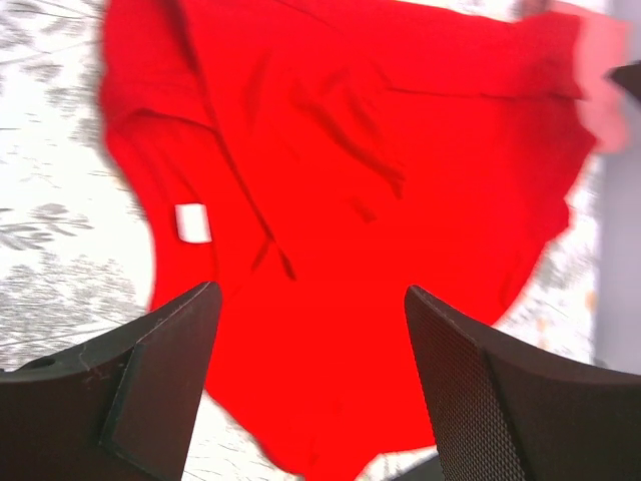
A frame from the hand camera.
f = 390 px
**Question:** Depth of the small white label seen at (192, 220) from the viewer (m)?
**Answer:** 0.262m

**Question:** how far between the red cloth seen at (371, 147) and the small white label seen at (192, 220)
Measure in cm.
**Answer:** 17.7cm

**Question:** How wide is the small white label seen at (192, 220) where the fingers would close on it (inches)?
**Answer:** 0.8in

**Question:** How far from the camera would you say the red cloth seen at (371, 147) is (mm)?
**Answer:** 355mm

